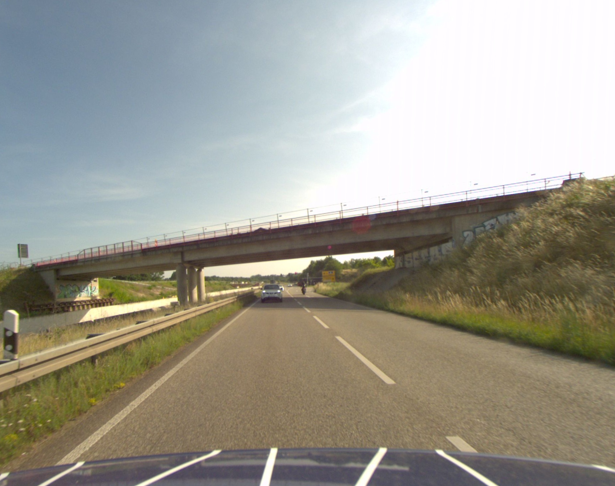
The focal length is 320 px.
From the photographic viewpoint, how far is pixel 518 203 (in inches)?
984

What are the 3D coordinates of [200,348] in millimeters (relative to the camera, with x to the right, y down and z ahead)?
(-2875, 2774, 7987)

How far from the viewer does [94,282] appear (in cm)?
6358

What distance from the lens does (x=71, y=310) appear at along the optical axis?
53159 mm

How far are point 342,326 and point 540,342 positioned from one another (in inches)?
230

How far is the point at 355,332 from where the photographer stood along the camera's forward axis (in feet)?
34.2

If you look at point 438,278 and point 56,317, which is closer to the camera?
point 438,278

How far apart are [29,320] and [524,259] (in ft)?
164

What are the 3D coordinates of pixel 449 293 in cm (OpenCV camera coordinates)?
(681, 255, 1639)

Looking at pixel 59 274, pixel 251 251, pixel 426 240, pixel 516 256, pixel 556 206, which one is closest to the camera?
pixel 516 256

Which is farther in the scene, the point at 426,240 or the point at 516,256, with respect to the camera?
the point at 426,240

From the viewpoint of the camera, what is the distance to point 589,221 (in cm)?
1576

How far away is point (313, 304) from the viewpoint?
78.1 ft

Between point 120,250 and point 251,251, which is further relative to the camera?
point 120,250

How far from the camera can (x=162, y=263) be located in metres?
42.4

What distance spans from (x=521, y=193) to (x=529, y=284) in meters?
14.7

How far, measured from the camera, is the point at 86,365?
4438 millimetres

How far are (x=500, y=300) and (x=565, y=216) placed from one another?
721 cm

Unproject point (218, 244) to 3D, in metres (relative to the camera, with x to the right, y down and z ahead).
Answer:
(-10.38, 0.19, 36.31)

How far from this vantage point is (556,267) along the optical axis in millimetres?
13737

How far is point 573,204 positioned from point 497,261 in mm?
4411

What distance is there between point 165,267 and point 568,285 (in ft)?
158

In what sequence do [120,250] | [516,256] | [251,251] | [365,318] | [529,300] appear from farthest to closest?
[120,250], [251,251], [516,256], [365,318], [529,300]
